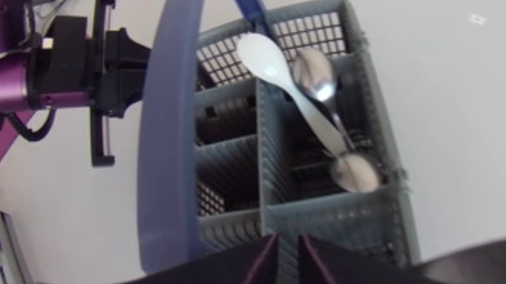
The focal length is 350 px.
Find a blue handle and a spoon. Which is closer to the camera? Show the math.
Blue handle: pixel (164, 166), depth ≈ 9.5 cm
Spoon: pixel (261, 54), depth ≈ 22.9 cm
Comparison: 9.5 < 22.9
Closer to the camera: blue handle
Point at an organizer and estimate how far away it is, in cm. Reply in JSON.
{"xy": [270, 192], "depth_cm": 20.0}
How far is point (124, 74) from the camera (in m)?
0.264
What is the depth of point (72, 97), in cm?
24.6
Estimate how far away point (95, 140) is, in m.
0.257
